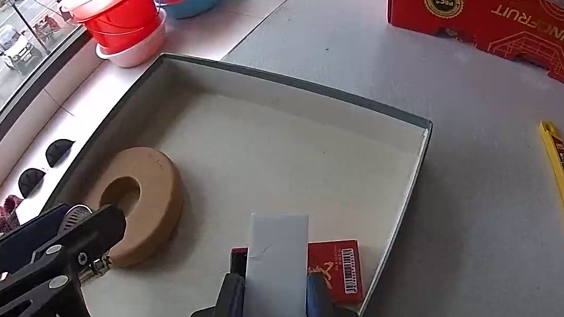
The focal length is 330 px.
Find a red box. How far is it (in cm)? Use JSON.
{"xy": [339, 271], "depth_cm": 16.3}
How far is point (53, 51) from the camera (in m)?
1.11
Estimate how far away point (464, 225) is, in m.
0.18
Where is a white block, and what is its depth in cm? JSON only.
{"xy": [276, 274], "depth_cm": 12.0}
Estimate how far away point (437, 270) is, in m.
0.17
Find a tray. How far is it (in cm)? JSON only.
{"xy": [294, 84], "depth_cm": 20.1}
